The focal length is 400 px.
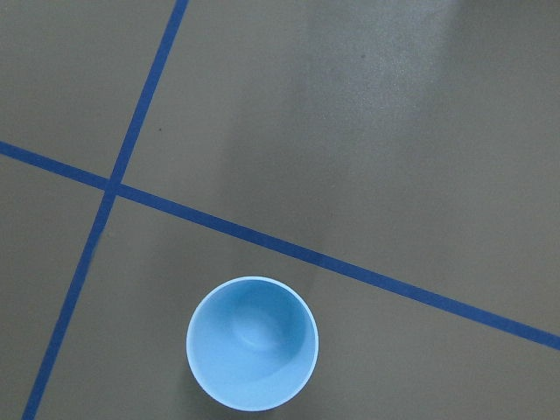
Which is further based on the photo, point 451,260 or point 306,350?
point 451,260

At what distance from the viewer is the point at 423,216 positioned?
0.314 m

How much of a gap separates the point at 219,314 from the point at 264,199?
9.4cm

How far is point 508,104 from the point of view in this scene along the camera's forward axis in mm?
314

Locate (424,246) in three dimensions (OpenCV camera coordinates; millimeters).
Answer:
(112, 29, 313)

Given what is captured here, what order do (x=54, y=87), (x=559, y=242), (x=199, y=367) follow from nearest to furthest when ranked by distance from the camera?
(x=199, y=367) < (x=559, y=242) < (x=54, y=87)

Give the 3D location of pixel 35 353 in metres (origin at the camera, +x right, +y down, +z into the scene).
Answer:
(-0.198, 0.118, 0.326)

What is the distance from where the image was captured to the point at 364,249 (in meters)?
0.316

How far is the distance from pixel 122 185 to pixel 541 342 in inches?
13.74

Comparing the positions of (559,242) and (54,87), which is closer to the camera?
(559,242)

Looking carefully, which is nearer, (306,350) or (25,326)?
(306,350)

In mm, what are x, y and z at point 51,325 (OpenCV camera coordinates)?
(-185, 94, 326)

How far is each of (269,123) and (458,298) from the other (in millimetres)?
201

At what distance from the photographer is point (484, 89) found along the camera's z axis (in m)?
0.316

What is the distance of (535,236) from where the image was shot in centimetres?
30.9

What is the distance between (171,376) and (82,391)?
7.3 cm

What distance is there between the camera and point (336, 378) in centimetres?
31.3

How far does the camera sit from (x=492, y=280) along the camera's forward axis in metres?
0.310

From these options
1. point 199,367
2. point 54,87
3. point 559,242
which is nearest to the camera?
point 199,367

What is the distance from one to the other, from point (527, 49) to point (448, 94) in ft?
0.232

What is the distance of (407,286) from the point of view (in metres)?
0.313

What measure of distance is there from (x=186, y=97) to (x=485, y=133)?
0.781 feet

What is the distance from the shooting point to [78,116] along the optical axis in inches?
13.05
